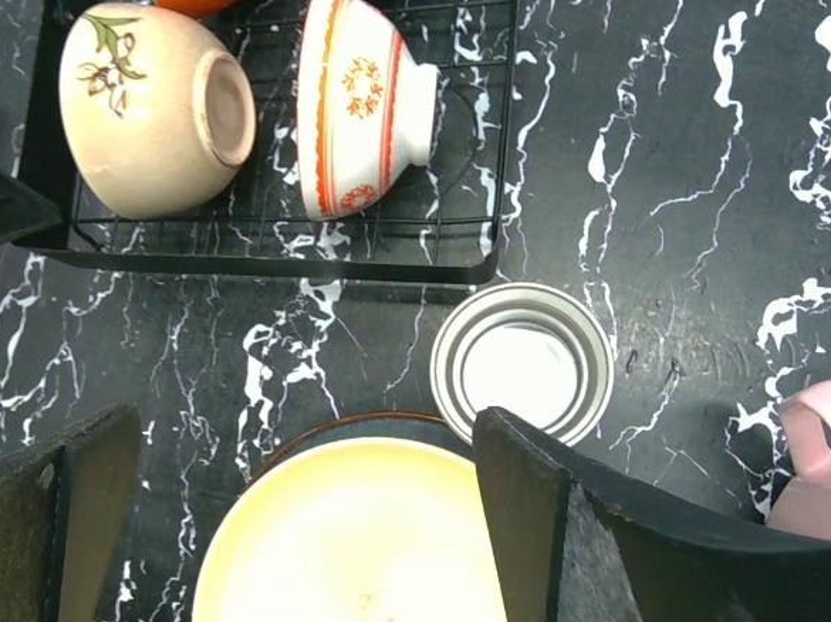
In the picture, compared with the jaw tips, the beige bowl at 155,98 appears higher.
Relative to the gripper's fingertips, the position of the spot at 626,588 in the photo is lower.
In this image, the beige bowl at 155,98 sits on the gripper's left.
